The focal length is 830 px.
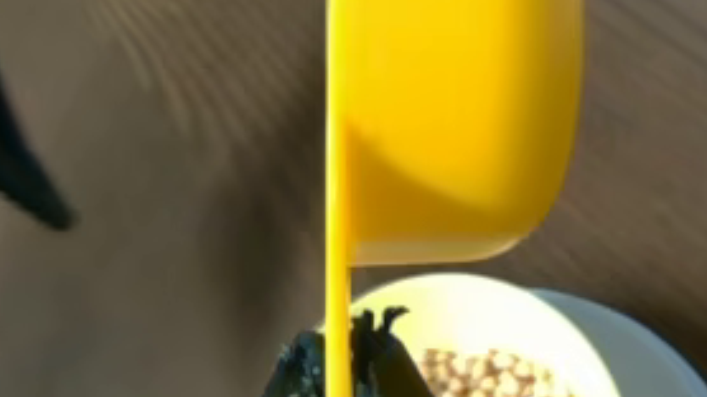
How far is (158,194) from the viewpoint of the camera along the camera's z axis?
47.2cm

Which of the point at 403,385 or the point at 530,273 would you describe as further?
the point at 530,273

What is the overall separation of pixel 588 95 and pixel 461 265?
100mm

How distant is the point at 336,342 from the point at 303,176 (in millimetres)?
351

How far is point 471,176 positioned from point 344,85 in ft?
0.058

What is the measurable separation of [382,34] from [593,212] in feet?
0.942

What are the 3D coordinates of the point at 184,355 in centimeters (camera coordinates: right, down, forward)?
(-8.3, 7.5, 40.7)

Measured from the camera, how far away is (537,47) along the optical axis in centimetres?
9.1

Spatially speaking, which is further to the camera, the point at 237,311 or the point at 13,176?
the point at 237,311

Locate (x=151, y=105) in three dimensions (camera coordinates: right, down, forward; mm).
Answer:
(-128, -59, 515)

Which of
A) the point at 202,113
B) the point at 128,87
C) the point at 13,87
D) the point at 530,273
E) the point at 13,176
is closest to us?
the point at 13,176

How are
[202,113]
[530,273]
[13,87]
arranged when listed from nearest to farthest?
[530,273]
[202,113]
[13,87]

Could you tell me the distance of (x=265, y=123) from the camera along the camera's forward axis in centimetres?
46.4

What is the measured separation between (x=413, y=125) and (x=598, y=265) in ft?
0.898

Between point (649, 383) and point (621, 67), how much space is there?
163 mm

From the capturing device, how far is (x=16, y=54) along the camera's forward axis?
0.613 meters

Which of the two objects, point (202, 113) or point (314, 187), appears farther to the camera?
point (202, 113)

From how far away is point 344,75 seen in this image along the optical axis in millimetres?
87

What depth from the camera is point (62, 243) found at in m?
0.486

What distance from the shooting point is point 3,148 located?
0.257 meters

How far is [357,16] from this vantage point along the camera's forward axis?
8.7 centimetres

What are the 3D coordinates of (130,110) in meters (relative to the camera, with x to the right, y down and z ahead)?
(-0.143, -0.057, 0.521)

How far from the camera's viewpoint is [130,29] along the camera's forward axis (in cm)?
56.7
